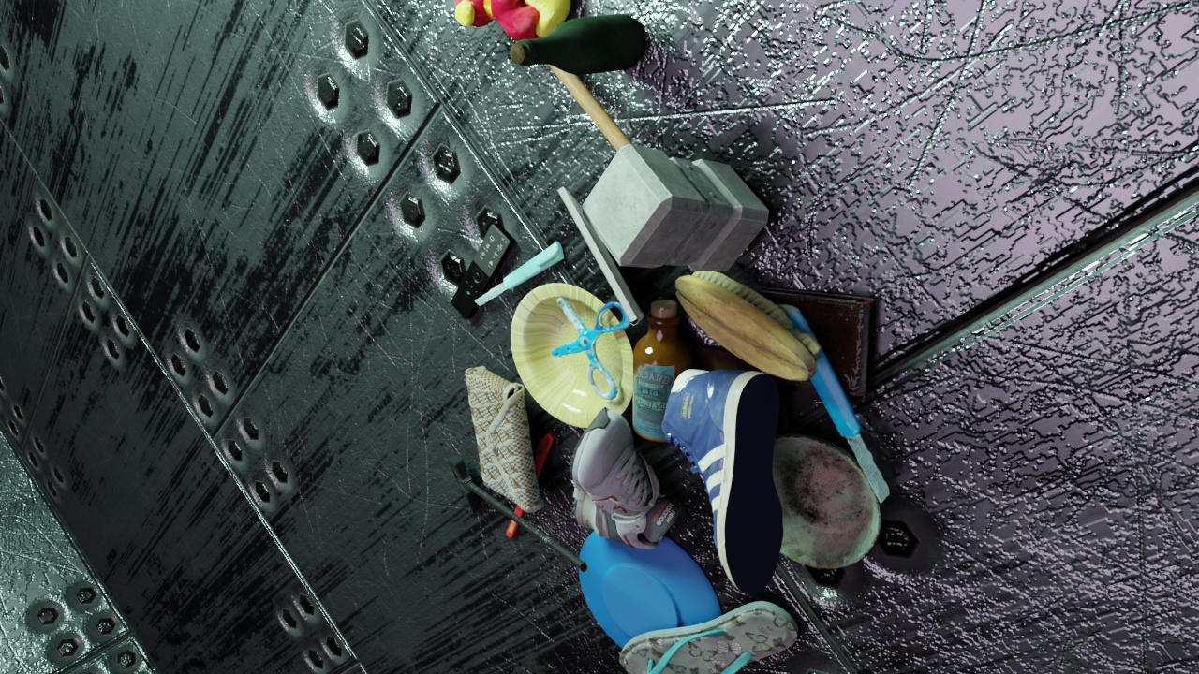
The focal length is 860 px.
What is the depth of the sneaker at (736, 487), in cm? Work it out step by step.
Edge pixels: (736, 369), (743, 592)
Actual size across the line of sight ≈ 23.6 cm
Apparent size = √((743 - 736)² + (592 - 369)²) = 223 px
Depth = focal length × actual size / apparent size = 860 × 23.6 / 223 = 91.0 cm
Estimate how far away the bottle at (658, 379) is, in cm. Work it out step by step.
Edge pixels: (665, 300), (660, 441)
Actual size across the line of sight ≈ 15.9 cm
Apparent size = √((665 - 660)² + (441 - 300)²) = 141 px
Depth = focal length × actual size / apparent size = 860 × 15.9 / 141 = 97.0 cm
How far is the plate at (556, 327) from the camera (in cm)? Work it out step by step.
Edge pixels: (571, 285), (572, 426)
Actual size across the line of sight ≈ 17.3 cm
Apparent size = √((572 - 571)² + (426 - 285)²) = 141 px
Depth = focal length × actual size / apparent size = 860 × 17.3 / 141 = 105.5 cm
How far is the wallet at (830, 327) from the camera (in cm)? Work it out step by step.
Edge pixels: (769, 299), (874, 299)
Actual size across the line of sight ≈ 10.6 cm
Apparent size = 874 - 769 = 105 px
Depth = focal length × actual size / apparent size = 860 × 10.6 / 105 = 86.8 cm
